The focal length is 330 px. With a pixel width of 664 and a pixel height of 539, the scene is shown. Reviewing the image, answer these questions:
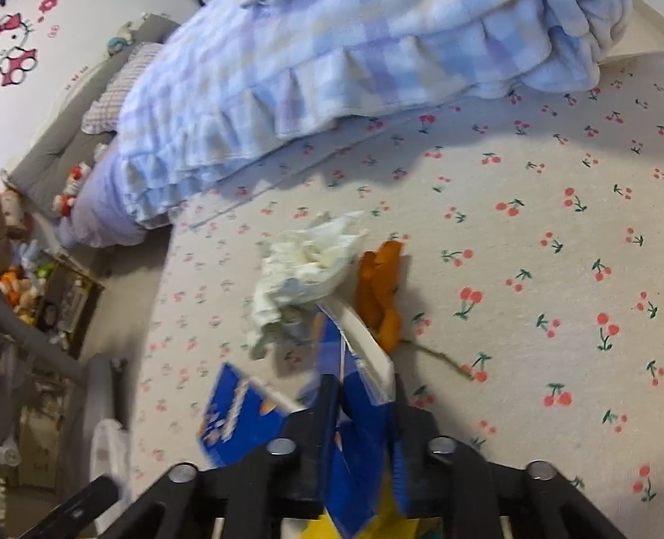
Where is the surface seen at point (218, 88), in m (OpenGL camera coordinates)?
(-0.109, 0.171, -0.262)

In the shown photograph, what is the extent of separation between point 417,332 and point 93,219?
121.1 centimetres

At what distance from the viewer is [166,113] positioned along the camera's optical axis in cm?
33.7

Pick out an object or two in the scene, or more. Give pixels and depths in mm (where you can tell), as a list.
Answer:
- bin (108,453)
- orange peel (381,289): 175 mm
- tissue (307,262): 166 mm
- blue box (354,437)

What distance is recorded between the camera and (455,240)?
0.184 m

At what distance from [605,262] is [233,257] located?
28.2 centimetres

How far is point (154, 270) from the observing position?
1.118 m

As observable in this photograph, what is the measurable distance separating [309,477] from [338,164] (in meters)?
0.251

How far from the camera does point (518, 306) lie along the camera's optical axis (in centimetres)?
14.6

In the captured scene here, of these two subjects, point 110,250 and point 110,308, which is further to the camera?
point 110,250

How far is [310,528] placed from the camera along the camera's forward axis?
0.116 meters

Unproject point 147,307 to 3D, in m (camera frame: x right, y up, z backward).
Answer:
(-0.656, -0.118, -1.024)

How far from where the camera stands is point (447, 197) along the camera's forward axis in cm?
20.1

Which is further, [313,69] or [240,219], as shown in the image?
[240,219]

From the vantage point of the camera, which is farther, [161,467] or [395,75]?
[161,467]

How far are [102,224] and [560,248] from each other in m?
1.241

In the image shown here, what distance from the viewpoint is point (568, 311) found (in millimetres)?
130

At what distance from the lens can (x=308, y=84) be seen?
0.689 feet
